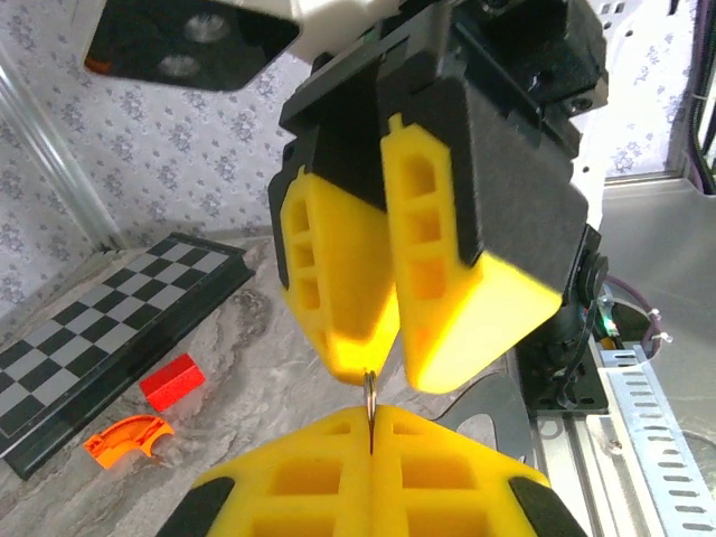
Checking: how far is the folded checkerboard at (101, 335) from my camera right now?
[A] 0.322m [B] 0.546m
B
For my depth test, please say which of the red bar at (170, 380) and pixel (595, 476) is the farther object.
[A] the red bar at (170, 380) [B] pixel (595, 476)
A
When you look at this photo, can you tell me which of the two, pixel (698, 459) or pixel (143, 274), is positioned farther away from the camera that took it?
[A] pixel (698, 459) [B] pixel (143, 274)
B
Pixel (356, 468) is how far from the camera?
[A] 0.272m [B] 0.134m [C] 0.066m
C
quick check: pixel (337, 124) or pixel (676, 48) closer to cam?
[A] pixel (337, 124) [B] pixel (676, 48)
A
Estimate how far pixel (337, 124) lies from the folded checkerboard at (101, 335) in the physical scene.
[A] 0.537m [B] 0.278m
A
